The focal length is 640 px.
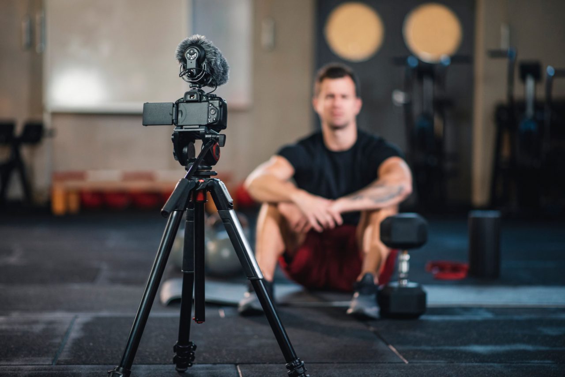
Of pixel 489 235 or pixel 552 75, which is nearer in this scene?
pixel 489 235

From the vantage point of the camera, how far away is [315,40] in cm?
728

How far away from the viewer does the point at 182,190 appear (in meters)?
1.42

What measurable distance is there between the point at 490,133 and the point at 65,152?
4707mm

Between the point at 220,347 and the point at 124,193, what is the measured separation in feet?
16.8

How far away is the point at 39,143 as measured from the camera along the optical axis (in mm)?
6980

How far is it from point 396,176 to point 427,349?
80 centimetres

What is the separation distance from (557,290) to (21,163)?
5.65 m

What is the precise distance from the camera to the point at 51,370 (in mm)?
1758

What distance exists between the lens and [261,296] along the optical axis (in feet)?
4.87

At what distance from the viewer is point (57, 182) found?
20.9 feet

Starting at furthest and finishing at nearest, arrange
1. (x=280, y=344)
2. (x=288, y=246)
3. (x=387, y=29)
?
(x=387, y=29)
(x=288, y=246)
(x=280, y=344)

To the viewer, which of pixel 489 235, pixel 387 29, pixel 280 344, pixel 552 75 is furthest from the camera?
pixel 387 29

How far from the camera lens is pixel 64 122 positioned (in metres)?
7.04

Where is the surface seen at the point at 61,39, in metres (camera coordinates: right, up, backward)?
(-2.36, 1.60, -6.86)

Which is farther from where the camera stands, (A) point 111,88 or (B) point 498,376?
(A) point 111,88

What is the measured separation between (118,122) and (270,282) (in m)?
5.06

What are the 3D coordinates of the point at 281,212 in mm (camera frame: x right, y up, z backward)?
(-3, -97, -2627)

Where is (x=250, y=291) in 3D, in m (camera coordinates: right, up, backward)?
(-0.12, -0.40, -2.48)

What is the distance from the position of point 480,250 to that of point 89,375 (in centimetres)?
220

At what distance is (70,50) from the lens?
6883mm

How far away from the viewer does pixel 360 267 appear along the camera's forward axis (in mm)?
2756
